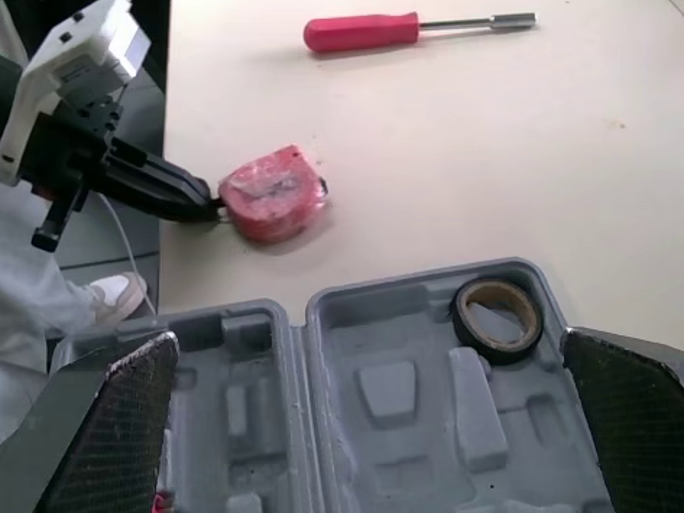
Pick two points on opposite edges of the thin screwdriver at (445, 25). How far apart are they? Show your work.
Real size ≈ 17.6 cm
Edge pixels: (304, 37), (536, 18)
Size in the image = √((536 - 304)² + (37 - 18)²) = 233 px
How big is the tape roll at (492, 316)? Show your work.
Real size ≈ 4.4 cm
Edge pixels: (457, 293), (534, 344)
Size in the image = √((534 - 457)² + (344 - 293)²) = 92 px
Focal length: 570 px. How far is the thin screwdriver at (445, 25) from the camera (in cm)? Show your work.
Distance = focal length · real size / size in the image = 570 · 17.6 / 233 = 43.1 cm
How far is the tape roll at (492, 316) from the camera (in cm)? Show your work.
Distance = focal length · real size / size in the image = 570 · 4.4 / 92 = 27.3 cm
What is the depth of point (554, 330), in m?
0.267
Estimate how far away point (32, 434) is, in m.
0.063
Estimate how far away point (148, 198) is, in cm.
33.0
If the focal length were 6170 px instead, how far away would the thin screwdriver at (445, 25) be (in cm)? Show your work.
Distance = focal length · real size / size in the image = 6170 · 17.6 / 233 = 466.1 cm
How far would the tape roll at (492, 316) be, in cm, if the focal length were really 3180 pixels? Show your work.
Distance = focal length · real size / size in the image = 3180 · 4.4 / 92 = 152.1 cm
